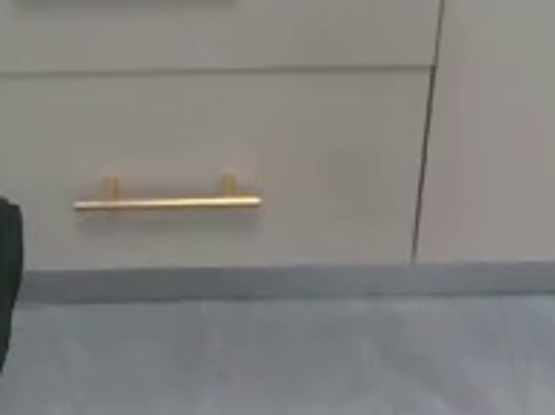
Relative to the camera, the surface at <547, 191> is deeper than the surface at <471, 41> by 11.5 cm.
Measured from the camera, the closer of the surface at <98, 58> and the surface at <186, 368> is the surface at <98, 58>.
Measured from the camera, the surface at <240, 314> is 93.1 cm away.
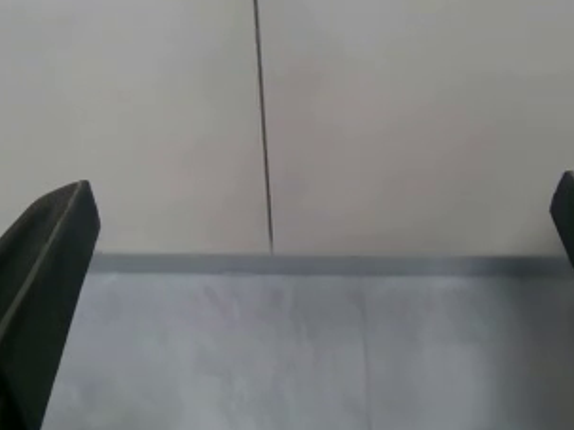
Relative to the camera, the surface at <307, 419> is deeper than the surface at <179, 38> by 23.3 cm.
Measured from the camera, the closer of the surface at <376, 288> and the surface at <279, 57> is the surface at <279, 57>.
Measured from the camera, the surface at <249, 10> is 54.2 cm away.
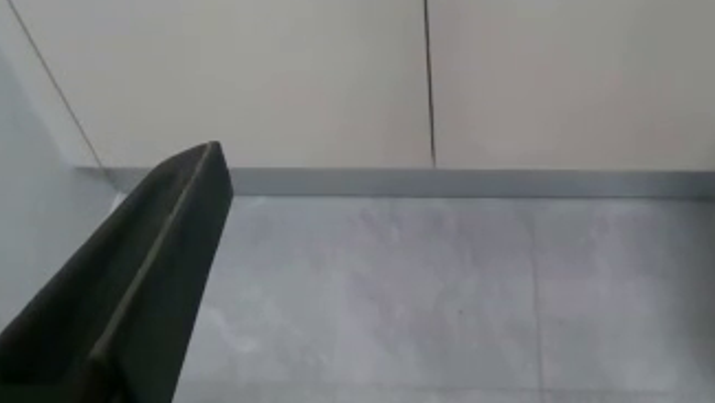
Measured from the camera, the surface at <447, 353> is 85.3 cm away.
